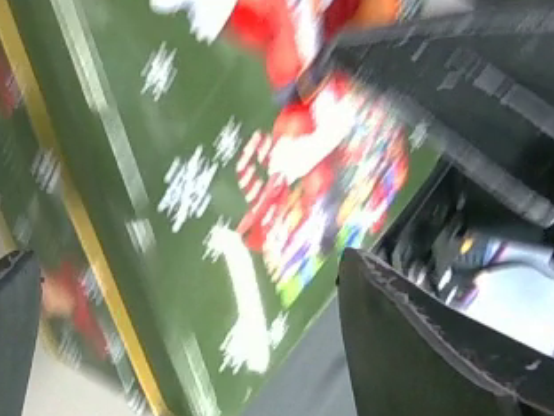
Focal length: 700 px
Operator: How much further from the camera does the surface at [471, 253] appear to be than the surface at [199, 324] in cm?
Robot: 34.1 centimeters
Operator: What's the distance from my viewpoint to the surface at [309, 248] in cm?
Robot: 22.2 centimeters
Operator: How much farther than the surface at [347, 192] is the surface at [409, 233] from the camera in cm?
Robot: 20.2 centimeters
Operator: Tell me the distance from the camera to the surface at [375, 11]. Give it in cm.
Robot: 22.6 centimeters
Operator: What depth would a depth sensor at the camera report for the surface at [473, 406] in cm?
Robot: 8.2 centimeters
